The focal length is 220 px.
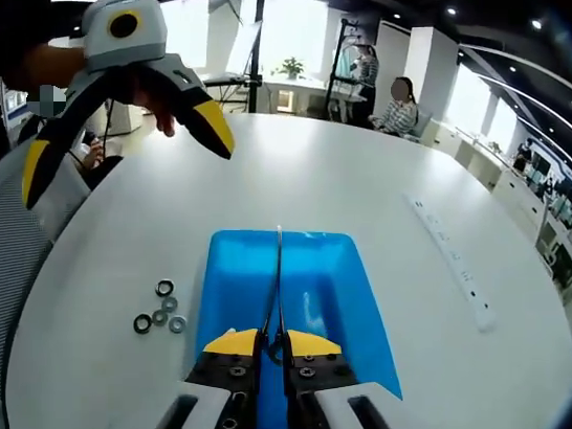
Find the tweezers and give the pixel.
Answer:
(277, 279)

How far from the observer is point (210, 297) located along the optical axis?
140 mm

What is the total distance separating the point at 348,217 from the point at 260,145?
10.37 inches

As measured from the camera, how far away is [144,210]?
0.848ft

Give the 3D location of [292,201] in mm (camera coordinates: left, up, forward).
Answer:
(-10, 19, 315)

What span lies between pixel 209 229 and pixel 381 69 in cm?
435.3

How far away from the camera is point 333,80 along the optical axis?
158.3 cm

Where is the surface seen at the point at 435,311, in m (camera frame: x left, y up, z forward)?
(-0.174, -0.106, 0.194)

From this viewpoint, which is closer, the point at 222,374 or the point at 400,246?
the point at 222,374

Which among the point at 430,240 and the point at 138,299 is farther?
the point at 430,240

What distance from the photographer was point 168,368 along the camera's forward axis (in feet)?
0.401

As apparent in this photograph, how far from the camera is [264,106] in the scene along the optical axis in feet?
6.994

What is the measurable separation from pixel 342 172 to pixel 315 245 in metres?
0.262

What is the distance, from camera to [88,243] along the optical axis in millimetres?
197

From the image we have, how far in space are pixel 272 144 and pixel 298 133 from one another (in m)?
0.126

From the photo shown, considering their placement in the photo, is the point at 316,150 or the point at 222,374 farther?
the point at 316,150

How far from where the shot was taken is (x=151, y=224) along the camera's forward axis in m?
0.241

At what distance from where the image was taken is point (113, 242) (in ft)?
0.682
